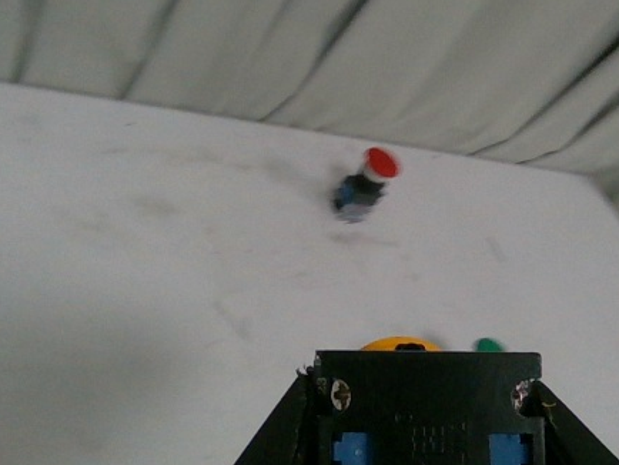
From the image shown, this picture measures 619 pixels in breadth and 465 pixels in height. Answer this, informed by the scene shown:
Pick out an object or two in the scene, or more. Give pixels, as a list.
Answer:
- yellow cap (398, 343)

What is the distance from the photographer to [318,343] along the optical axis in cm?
47.0

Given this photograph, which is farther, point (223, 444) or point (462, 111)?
point (462, 111)

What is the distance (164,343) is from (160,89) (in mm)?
244

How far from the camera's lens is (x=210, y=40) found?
0.48 metres

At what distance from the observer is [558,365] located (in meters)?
0.60

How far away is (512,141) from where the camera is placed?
30.22 inches

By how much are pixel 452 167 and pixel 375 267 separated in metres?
0.26

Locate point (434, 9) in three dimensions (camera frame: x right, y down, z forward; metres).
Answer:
(0.115, -0.205, 0.523)

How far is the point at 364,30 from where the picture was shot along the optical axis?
0.52 metres

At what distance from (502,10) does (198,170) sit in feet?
1.09

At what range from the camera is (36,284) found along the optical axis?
1.280 ft

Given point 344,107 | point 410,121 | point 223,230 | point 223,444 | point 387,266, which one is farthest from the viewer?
point 410,121

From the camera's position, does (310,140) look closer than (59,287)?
No

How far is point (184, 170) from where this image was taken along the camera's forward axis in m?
0.52

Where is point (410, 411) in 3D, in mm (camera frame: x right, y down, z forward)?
(15, 27, 82)

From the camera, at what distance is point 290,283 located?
496 millimetres

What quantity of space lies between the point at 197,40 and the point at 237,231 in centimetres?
16.1
